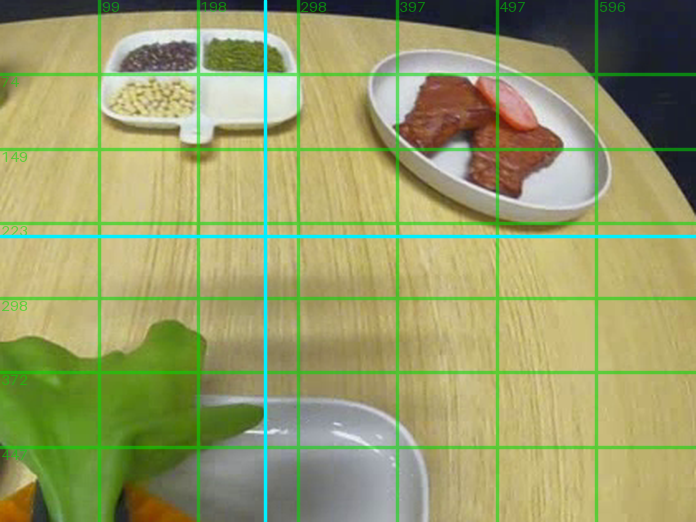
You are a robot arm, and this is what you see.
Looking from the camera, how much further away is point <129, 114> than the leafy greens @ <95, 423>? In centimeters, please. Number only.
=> 21.4
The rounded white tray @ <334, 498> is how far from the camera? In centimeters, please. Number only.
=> 21.5
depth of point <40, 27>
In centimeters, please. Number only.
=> 47.6
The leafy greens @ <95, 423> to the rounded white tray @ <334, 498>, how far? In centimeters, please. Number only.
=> 12.0
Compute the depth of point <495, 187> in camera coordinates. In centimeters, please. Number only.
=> 35.3
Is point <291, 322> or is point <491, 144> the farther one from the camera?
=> point <491, 144>
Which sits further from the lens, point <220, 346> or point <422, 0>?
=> point <422, 0>
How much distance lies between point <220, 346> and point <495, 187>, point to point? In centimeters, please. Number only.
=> 21.3
